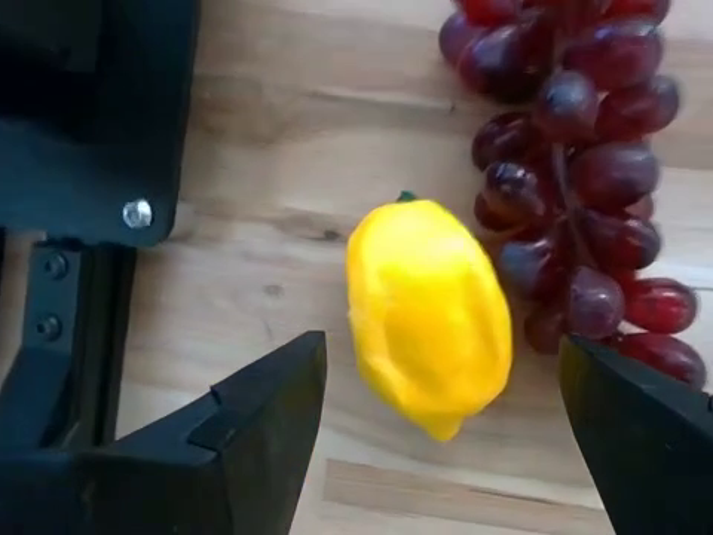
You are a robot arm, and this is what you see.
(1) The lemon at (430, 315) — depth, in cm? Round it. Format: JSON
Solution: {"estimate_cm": 13}
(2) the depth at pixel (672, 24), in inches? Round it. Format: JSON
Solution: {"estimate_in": 6}
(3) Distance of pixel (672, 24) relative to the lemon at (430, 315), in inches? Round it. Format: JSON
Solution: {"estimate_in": 5}
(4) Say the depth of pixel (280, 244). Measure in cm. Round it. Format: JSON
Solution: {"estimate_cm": 18}
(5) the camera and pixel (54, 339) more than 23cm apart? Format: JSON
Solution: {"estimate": false}
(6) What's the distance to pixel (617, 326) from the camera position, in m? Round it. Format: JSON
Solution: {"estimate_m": 0.12}
